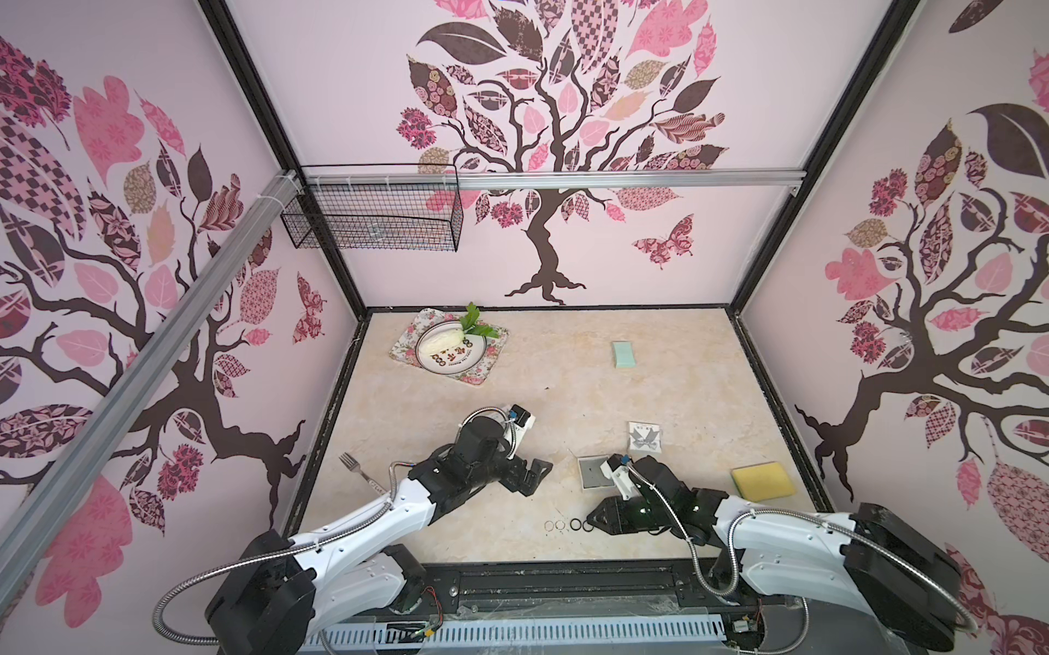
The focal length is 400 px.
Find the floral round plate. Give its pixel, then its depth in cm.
(443, 347), 109.6 cm
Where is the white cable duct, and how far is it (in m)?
(564, 631), 0.713 m
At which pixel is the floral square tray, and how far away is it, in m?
(436, 341), 1.082 m
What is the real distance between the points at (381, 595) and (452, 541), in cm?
23.0
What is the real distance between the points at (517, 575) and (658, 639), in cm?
27.6
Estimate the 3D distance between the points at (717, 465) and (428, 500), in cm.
67.2
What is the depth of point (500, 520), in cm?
83.7
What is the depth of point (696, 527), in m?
0.619
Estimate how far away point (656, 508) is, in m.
0.702
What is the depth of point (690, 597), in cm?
73.8
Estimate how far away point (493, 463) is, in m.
0.694
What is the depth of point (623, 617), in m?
0.725
